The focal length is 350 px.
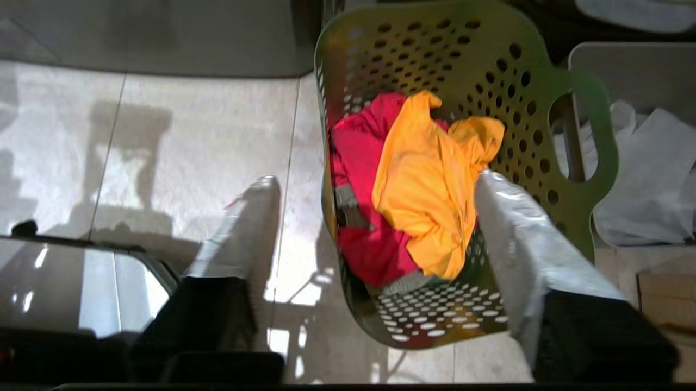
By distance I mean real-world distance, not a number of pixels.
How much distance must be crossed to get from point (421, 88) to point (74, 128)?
649 millimetres

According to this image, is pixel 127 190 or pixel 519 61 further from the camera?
pixel 127 190

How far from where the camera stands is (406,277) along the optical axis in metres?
0.612

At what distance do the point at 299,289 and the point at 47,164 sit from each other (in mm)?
518

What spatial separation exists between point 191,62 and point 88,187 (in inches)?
11.70

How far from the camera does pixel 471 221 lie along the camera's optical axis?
54.8 cm

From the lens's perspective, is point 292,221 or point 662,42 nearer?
point 662,42

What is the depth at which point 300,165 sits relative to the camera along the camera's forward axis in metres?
0.682

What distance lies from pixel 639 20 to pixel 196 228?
722 millimetres

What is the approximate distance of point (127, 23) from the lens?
536mm

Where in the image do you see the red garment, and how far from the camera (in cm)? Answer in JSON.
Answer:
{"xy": [359, 163], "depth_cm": 54.0}

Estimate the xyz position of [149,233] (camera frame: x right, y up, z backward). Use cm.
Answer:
(-36.2, -6.9, -63.3)

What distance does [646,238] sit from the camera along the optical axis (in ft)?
1.786

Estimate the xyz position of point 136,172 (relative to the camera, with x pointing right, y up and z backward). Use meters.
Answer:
(-0.397, 0.042, -0.653)

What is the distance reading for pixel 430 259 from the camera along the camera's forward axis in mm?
505

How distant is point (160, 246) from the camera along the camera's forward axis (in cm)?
63.0

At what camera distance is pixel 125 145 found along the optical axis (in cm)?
66.2

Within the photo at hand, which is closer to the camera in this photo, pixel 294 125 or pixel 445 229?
pixel 445 229
